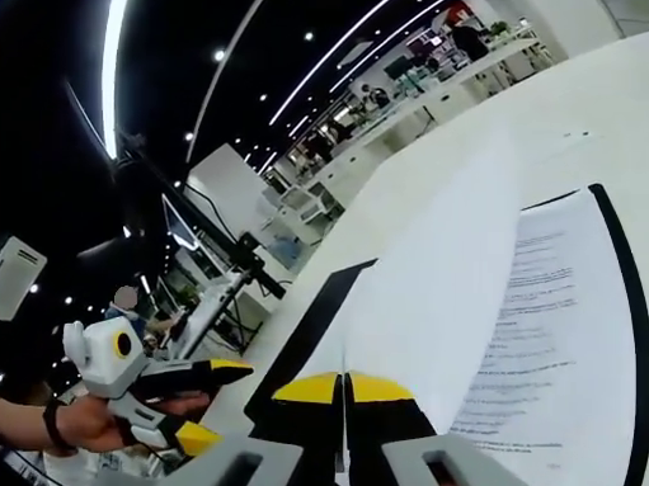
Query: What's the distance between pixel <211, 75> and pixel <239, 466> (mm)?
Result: That's roughly 3953 millimeters.
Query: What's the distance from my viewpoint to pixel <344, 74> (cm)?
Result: 524.4 centimeters or so.
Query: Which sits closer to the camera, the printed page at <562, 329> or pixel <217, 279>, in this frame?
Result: Looks like the printed page at <562, 329>.
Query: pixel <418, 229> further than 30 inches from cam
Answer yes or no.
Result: no
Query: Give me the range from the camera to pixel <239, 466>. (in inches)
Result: I'd say 1.7 inches.
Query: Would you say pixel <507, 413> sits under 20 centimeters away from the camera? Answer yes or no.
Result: yes
